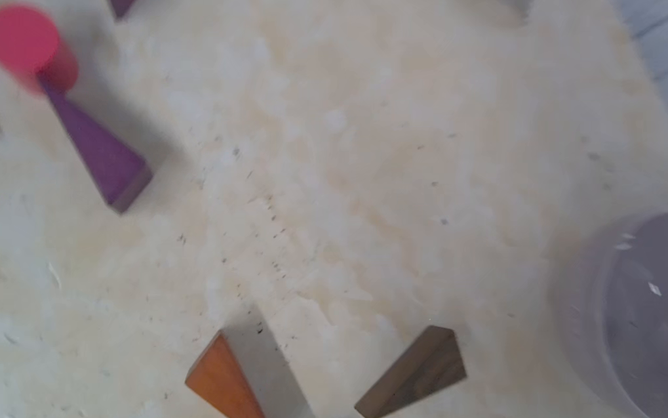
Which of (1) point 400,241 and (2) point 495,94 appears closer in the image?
(1) point 400,241

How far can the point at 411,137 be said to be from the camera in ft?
0.904

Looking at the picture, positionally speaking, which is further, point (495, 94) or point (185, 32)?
point (495, 94)

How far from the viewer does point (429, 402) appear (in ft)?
0.835

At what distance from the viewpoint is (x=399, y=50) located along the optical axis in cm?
28.2

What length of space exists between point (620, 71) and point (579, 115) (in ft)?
0.170

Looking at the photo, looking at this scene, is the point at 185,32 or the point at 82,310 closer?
the point at 82,310

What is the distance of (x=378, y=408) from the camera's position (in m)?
0.223

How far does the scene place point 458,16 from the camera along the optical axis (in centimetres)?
29.5

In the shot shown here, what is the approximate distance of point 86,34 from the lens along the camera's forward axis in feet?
0.788

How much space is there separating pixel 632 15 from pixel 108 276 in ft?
1.353

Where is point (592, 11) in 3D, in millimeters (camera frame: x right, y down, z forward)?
(189, -133, 321)

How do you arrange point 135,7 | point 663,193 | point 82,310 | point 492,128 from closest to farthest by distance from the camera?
point 82,310
point 135,7
point 492,128
point 663,193

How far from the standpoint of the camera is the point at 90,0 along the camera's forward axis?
0.798 feet

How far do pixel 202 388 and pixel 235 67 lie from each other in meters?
0.162

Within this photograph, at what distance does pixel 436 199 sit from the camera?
0.897ft

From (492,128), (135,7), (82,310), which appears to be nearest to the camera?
(82,310)

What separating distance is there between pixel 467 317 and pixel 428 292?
0.030 metres

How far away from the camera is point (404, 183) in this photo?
0.886 ft

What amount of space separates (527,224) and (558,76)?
0.337 feet

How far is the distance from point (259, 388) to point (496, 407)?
14.4 centimetres

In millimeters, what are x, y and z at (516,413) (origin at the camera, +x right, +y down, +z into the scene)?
(113, 118, 266)

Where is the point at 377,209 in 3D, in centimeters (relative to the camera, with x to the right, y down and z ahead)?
(2.6, 0.1, 26.4)
